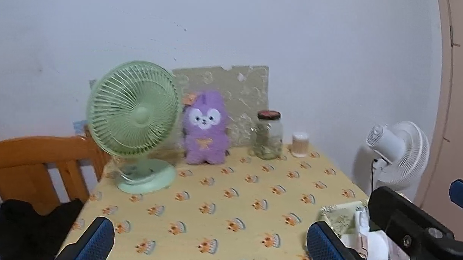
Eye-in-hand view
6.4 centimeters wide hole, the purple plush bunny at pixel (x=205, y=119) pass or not No.
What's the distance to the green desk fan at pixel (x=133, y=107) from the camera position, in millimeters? Estimated at 457 millimeters.
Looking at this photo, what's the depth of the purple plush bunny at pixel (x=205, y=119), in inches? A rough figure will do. Maybe 27 inches.
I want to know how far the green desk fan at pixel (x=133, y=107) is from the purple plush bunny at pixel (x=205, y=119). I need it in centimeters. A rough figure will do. ~27 centimeters
